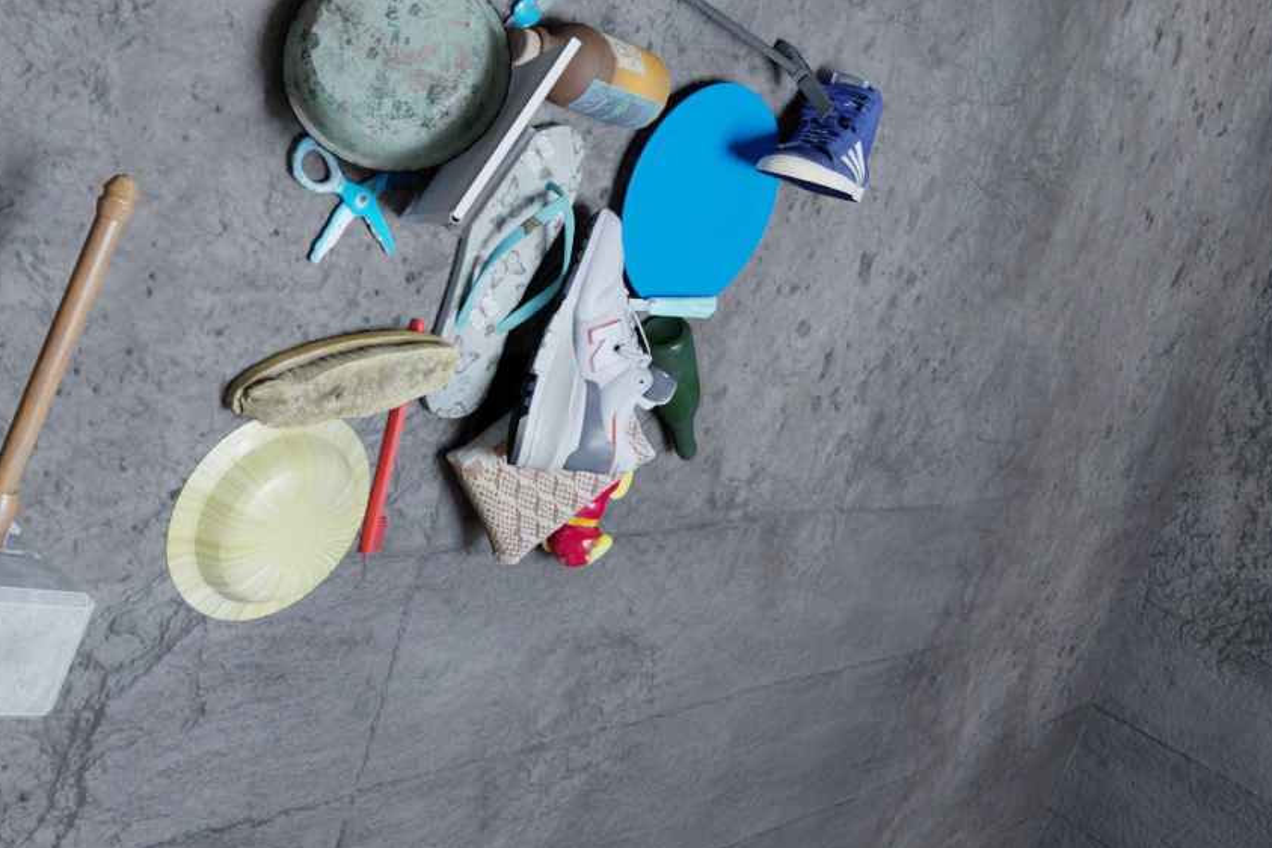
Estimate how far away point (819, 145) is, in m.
1.300
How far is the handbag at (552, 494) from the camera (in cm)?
125.9
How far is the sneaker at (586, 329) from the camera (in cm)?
120.4
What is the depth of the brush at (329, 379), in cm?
107.7
